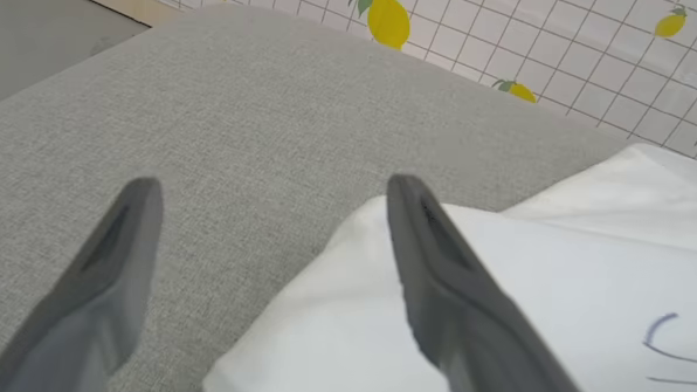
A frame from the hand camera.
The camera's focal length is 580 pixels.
Question: Not the pixel distance, the real one: how far is point (443,48) from point (114,66)? Round it.
Answer: 0.71 m

Question: Tell me the distance between the camera and point (114,66). Round it.
Answer: 0.37 m

Question: How much greater is the camera distance to point (554,71) than to point (254,215)? Round it.
Answer: 0.68 m

Question: Of the two, point (90,86) and point (443,48), which is closest to the camera?
Answer: point (90,86)

Question: Is point (108,289) more in the foreground than point (582,78)? Return a boolean.
Answer: true

Question: Point (90,86) from point (254,215), distance? Round it.
Answer: 0.15 m

